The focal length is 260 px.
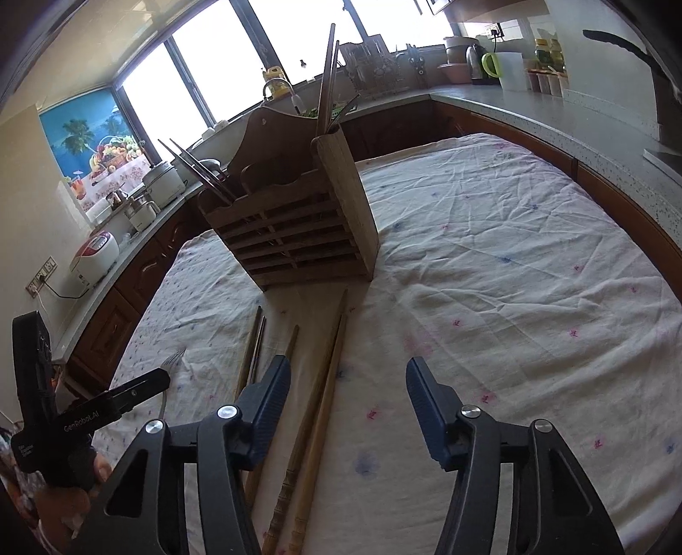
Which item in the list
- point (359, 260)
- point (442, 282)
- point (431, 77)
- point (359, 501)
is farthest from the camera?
point (431, 77)

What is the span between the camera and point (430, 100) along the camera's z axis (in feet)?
2.90

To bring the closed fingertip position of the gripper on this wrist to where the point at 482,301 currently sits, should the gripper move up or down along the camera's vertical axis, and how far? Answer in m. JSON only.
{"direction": "up", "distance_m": 0.030}

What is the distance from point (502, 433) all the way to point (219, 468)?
0.273 feet

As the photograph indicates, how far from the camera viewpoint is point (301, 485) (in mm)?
136

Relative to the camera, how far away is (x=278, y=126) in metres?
0.21

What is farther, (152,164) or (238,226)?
(152,164)

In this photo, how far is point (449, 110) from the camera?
735 mm

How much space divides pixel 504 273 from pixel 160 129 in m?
2.61

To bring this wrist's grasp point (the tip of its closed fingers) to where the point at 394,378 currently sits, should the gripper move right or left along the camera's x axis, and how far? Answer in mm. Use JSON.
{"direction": "right", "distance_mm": 32}

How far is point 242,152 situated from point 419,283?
227mm

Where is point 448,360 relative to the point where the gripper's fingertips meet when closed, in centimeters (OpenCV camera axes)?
(6.8, 1.0, 3.7)

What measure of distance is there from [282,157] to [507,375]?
0.27 meters

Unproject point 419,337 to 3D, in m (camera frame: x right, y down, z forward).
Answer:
(0.054, 0.033, 0.188)

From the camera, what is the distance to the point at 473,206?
27.2 centimetres

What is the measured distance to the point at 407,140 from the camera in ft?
3.44

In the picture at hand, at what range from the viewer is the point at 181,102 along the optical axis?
1.39 meters

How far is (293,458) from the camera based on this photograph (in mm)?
150

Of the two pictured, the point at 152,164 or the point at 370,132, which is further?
the point at 152,164

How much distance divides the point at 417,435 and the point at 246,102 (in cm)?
217.9

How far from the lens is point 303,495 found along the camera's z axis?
129mm

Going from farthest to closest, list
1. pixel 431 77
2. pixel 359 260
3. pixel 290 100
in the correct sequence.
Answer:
1. pixel 290 100
2. pixel 431 77
3. pixel 359 260

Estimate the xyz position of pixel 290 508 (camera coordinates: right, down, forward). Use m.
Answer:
(-0.037, 0.141, 0.126)

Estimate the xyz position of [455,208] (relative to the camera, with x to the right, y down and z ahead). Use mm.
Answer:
(127, -99, 280)

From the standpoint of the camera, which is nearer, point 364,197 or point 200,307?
point 364,197

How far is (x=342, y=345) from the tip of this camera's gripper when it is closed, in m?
0.08

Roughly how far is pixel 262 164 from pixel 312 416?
212 mm
